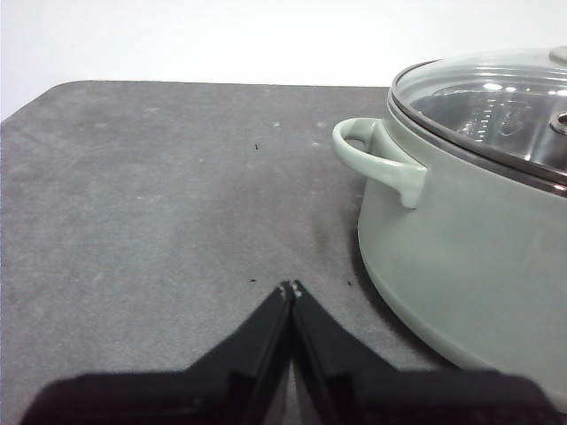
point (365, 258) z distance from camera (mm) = 288
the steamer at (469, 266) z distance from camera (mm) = 201
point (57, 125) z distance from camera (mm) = 547
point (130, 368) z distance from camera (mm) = 241
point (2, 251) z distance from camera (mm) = 325
